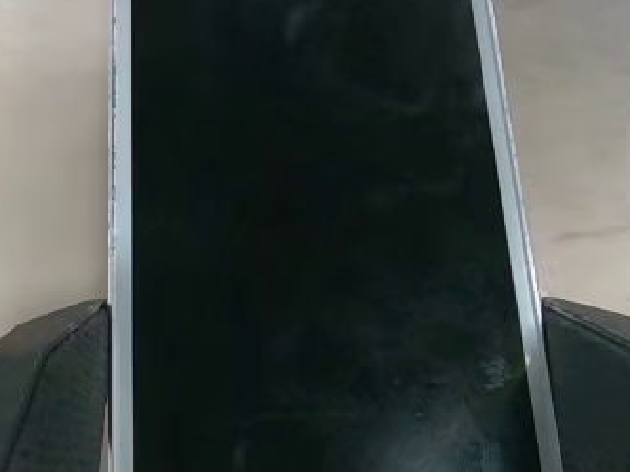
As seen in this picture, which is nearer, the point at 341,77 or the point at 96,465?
the point at 96,465

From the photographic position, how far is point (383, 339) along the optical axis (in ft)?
0.325

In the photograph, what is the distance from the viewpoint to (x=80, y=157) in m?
0.131

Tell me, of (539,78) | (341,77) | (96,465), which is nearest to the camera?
(96,465)

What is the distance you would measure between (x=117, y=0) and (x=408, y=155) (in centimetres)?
5.2

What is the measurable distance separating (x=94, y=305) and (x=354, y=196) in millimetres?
39

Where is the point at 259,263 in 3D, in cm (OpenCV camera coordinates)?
(-0.8, 0.4, 10.3)

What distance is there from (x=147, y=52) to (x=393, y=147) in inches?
1.57

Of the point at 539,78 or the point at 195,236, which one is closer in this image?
the point at 195,236

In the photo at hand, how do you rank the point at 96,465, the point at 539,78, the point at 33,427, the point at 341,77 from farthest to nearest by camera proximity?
the point at 539,78 → the point at 341,77 → the point at 96,465 → the point at 33,427

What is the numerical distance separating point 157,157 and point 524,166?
0.196 feet

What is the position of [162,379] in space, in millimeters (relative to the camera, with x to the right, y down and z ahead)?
(-20, 19, 96)

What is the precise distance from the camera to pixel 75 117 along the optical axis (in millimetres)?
135

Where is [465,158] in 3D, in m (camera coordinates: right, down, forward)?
(0.021, -0.011, 0.109)

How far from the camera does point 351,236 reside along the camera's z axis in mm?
104

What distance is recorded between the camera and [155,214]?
0.105 metres

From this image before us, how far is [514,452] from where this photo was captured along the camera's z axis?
0.094m

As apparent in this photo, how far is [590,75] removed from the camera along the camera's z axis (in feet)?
0.442

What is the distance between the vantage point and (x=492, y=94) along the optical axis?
4.45 inches

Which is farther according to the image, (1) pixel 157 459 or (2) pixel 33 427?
(1) pixel 157 459

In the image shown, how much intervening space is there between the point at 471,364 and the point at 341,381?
17mm

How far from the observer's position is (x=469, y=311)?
101mm

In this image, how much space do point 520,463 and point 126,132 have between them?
0.071 m
